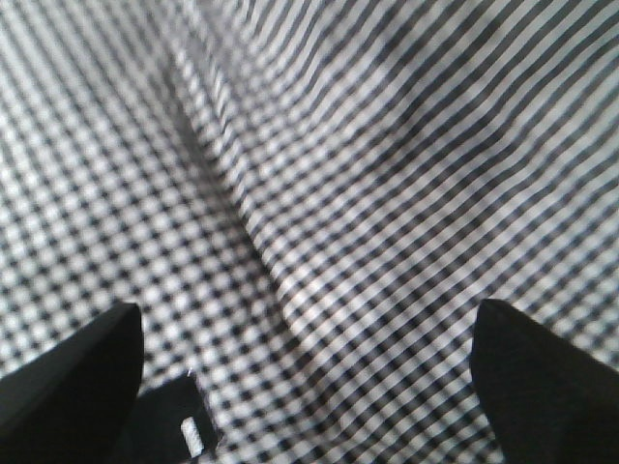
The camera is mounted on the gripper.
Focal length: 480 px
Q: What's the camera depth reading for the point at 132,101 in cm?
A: 50.3 cm.
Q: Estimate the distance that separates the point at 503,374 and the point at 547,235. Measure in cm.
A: 42.3 cm.
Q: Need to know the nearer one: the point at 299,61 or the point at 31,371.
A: The point at 31,371.
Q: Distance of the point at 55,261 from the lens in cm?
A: 46.5 cm.
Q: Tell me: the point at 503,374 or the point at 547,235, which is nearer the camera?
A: The point at 503,374.
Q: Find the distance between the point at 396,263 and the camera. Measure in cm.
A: 49.2 cm.
